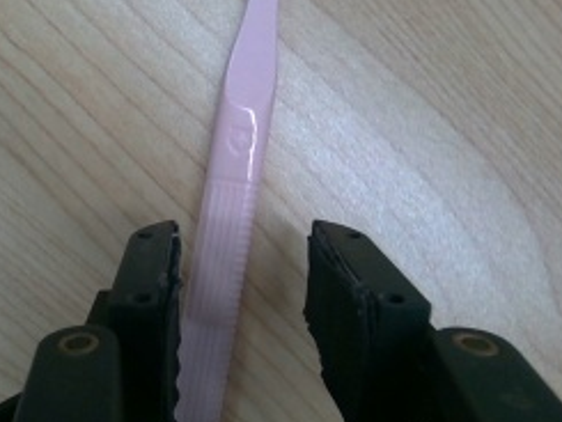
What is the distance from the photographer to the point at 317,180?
0.408 ft

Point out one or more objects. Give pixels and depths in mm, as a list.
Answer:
- pink toothbrush (228, 205): 121 mm

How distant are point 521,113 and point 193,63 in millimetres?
79

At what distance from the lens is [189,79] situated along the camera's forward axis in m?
0.120

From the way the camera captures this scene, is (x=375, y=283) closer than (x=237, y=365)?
Yes

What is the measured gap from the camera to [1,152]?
114 mm

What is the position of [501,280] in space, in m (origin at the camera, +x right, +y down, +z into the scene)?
(0.053, 0.017, 0.131)

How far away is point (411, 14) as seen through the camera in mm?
126

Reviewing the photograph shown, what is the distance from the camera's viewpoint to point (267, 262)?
0.124m

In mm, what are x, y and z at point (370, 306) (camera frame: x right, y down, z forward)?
(12, 14, 74)

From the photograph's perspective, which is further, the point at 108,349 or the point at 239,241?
the point at 239,241

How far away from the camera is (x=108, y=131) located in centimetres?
11.7

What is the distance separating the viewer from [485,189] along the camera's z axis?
0.130 metres

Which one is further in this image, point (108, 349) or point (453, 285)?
point (453, 285)

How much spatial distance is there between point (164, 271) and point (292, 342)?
5.7 centimetres

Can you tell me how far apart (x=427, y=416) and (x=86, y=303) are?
0.273 ft

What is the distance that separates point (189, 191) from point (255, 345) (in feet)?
0.137

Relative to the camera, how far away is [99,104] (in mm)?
117
